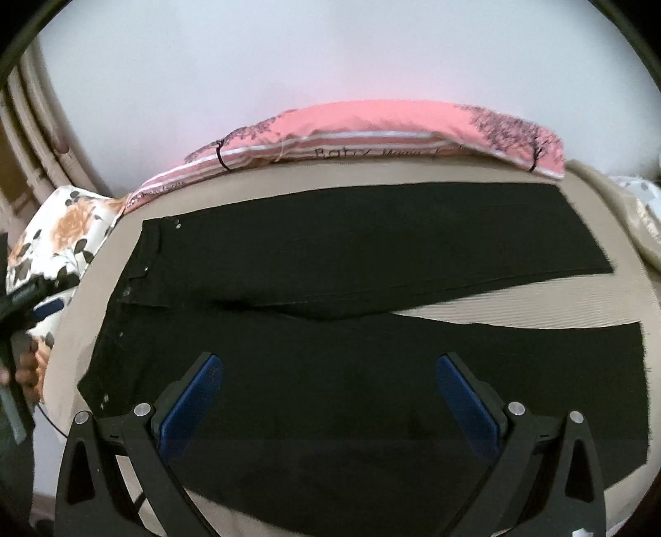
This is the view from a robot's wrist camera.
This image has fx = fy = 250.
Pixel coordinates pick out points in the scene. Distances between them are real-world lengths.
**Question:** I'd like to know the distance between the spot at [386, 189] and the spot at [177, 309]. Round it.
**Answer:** About 32 cm apart.

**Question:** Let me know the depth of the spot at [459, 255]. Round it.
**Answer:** 25 cm.

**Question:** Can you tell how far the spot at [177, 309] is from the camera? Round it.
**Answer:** The spot at [177, 309] sits about 27 cm away.

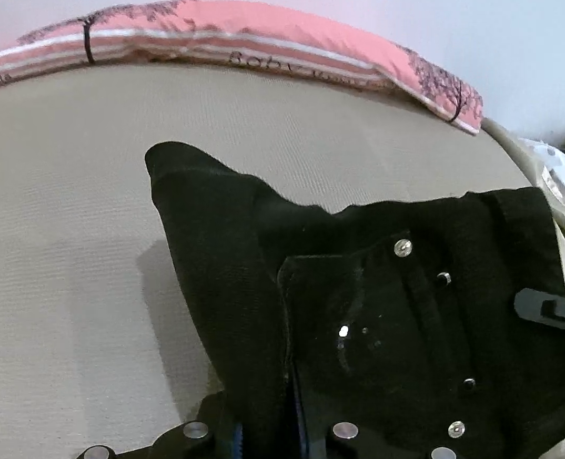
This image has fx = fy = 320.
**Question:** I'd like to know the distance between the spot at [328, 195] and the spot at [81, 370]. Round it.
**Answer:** About 23 cm apart.

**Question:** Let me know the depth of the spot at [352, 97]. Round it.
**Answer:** 44 cm.

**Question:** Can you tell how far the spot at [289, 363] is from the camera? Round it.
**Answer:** The spot at [289, 363] sits about 11 cm away.

